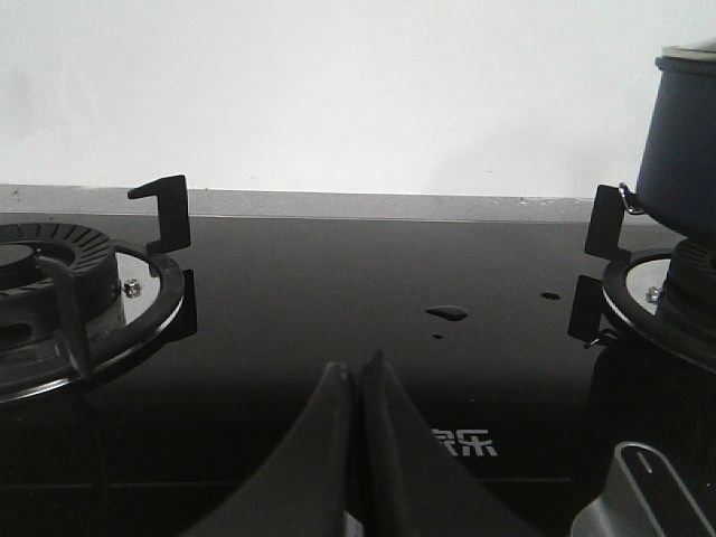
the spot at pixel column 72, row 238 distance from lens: 32.4 centimetres.
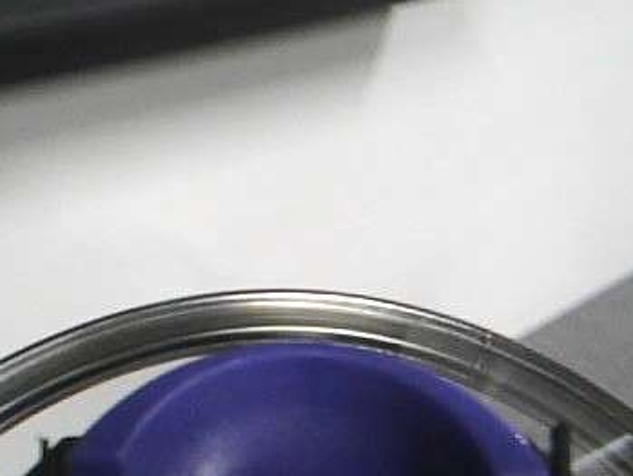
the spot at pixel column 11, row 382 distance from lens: 17.3 centimetres.
